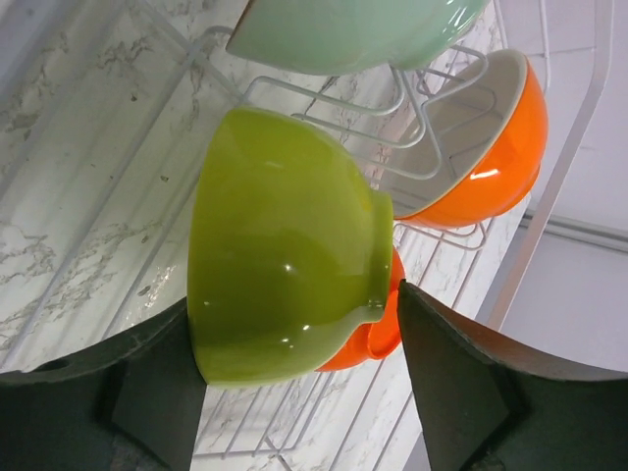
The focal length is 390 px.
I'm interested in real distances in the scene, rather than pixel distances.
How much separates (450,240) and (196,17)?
1.234 feet

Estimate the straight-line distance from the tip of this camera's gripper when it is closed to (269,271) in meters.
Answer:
0.05

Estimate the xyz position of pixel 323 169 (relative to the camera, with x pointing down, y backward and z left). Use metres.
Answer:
(-0.020, -0.114, -0.003)

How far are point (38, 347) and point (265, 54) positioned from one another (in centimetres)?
15.9

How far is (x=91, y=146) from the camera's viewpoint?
6.38 inches

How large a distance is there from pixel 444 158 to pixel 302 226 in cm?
12.6

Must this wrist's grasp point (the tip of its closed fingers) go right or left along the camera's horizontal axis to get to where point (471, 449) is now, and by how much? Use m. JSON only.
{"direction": "right", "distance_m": 0.036}

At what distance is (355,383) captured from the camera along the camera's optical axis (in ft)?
1.30

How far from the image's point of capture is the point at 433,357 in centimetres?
10.6

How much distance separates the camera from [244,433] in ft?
0.95

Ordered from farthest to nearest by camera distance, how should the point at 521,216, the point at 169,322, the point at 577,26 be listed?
the point at 521,216 → the point at 577,26 → the point at 169,322

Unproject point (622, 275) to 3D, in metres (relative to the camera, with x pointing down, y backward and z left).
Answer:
(0.061, -0.602, -0.492)

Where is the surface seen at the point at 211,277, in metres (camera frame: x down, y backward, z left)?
(0.011, -0.104, 0.027)

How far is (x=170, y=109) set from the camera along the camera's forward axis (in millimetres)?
181

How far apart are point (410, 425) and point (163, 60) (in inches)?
21.98

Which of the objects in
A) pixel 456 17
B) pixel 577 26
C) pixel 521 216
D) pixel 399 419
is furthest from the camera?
pixel 521 216

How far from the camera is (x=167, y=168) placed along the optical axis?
0.618 ft

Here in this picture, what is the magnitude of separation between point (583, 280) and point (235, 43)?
2.310ft

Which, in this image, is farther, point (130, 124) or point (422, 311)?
point (130, 124)

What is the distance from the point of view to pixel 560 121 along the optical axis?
47.9cm

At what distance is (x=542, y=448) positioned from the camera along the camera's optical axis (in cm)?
6.1

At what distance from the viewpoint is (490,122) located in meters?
0.19

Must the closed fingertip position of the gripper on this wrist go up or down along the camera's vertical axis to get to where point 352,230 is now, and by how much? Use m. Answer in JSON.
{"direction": "up", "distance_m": 0.023}

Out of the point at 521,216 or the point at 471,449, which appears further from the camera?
the point at 521,216

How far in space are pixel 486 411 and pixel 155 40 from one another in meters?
0.18

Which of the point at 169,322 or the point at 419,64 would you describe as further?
the point at 419,64

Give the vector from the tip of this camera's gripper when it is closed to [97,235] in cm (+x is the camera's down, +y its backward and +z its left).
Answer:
(-2.1, -2.5, 9.6)
